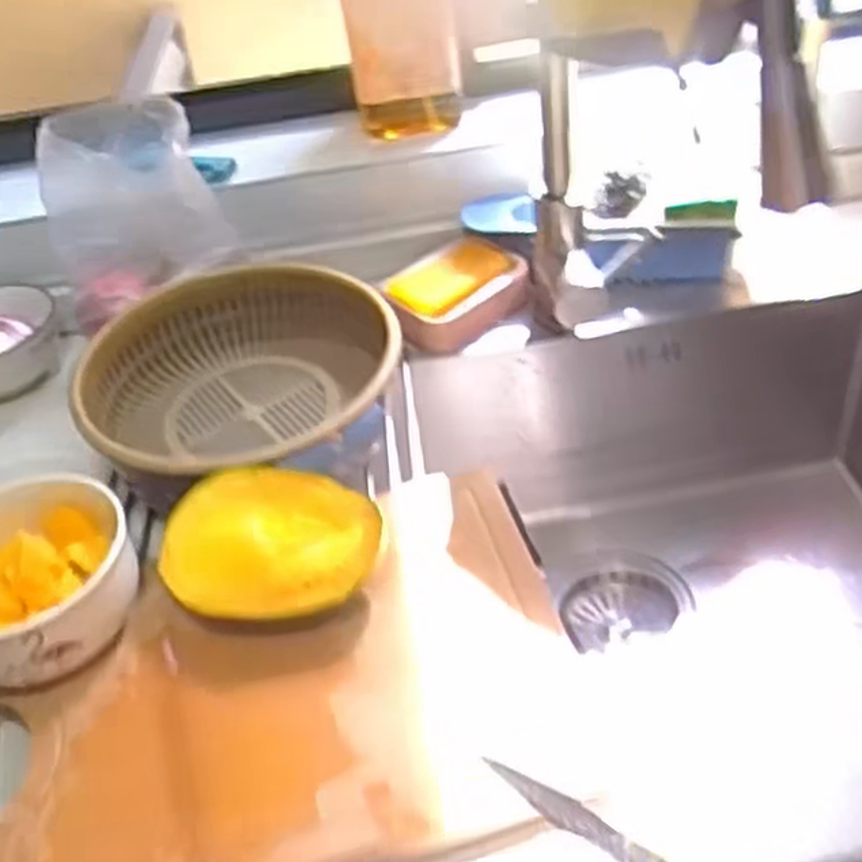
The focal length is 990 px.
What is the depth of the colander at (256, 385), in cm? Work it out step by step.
Opposite edges: (70, 406), (401, 332)
Real size ~ 25.2 cm
Size in pixels = sqrt((401 - 70)**2 + (406 - 332)**2) = 339 px
Distance = focal length * real size / size in pixels = 990 * 25.2 / 339 = 73.6 cm
